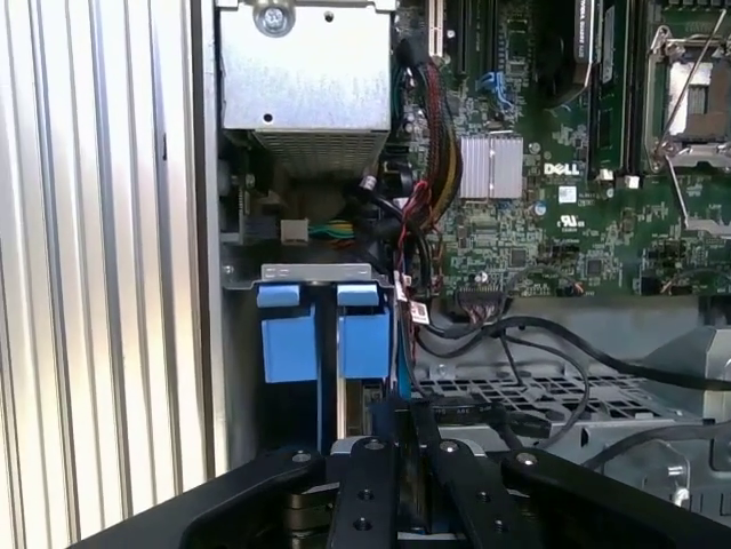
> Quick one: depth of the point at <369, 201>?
26.3 cm
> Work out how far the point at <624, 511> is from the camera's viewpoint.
8.0 cm
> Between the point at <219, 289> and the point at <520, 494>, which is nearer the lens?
The point at <520, 494>
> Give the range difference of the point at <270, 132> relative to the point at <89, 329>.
-15.8 cm
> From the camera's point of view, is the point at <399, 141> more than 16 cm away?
Yes
